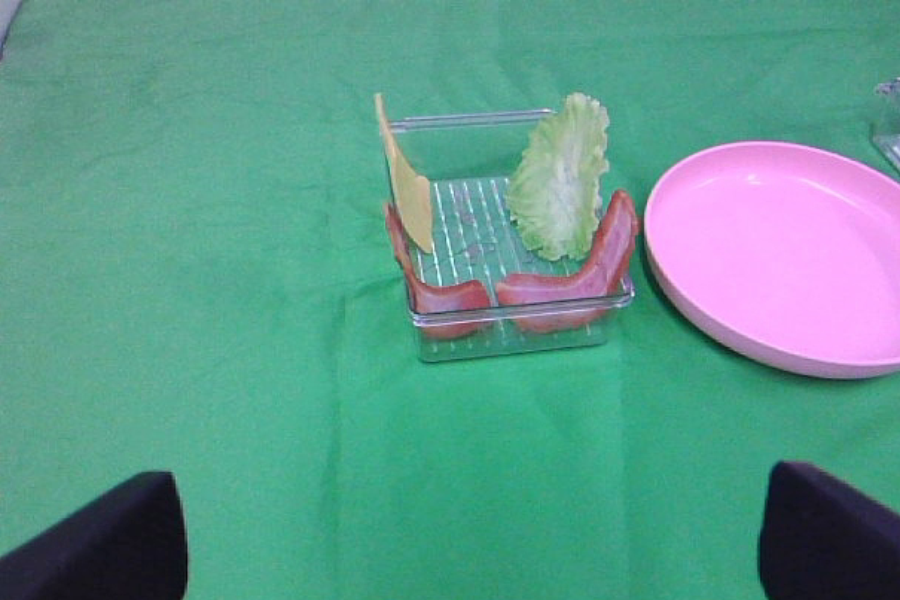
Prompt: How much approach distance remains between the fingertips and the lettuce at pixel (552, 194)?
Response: approx. 39.1cm

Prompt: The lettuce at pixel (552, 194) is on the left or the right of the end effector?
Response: right

